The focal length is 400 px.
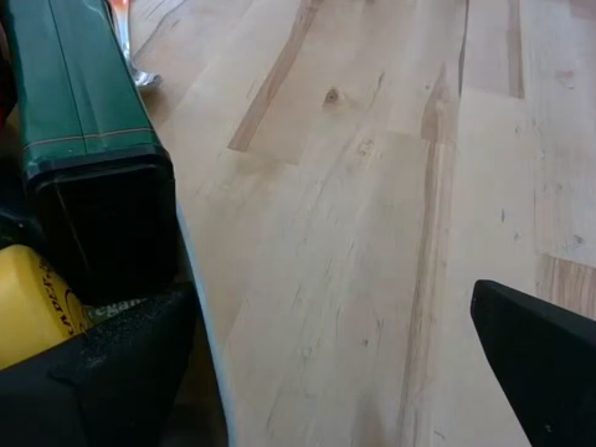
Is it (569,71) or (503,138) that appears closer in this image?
(503,138)

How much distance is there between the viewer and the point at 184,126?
247 millimetres

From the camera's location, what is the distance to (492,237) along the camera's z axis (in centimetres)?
21.4

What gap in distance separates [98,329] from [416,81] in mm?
272

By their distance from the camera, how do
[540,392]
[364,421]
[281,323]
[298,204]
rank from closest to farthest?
[540,392]
[364,421]
[281,323]
[298,204]

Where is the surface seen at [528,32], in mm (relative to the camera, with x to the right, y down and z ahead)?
(192, -158, 332)

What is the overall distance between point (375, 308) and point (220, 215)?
9.2 cm

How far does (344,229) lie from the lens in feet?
0.70

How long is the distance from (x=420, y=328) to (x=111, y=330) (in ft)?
0.47

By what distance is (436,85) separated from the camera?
0.936 ft

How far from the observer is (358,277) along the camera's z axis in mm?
197

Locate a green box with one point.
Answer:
(85,112)

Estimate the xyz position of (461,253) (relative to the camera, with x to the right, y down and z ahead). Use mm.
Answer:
(85, 16, 207)

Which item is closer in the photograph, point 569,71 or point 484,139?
point 484,139

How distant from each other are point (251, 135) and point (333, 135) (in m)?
0.05

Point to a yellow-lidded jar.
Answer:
(16, 304)

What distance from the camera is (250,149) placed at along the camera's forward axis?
0.784 ft

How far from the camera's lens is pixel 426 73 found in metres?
0.29

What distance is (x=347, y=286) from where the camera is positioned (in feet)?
0.64
